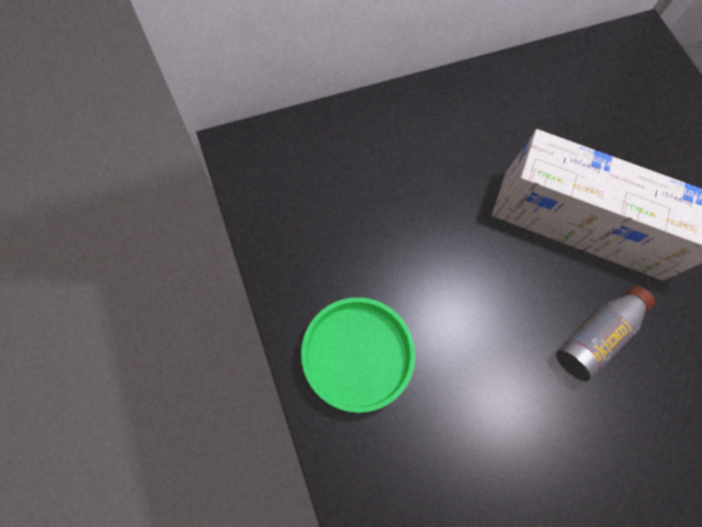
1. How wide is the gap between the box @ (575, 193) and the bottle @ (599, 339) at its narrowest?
34 mm.
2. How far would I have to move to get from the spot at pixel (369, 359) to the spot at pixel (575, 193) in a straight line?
282 mm.
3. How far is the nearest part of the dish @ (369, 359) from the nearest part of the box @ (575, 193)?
183 mm.
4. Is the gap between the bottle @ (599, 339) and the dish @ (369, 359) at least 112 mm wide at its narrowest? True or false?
True.
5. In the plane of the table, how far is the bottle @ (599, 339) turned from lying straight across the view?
40 degrees.
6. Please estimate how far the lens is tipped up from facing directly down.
20 degrees.
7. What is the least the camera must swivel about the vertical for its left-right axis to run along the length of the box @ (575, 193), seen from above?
22 degrees.
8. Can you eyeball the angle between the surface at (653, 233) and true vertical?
1 degree.
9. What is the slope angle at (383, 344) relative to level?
0 degrees.
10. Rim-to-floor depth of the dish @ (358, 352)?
19 mm.
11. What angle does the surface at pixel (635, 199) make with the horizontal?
0 degrees.
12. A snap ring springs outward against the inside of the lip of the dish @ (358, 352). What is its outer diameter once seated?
111 mm.
